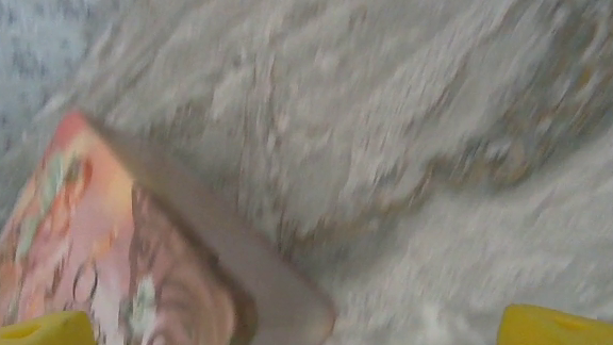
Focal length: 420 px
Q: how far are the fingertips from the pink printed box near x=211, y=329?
Something like 99 millimetres.
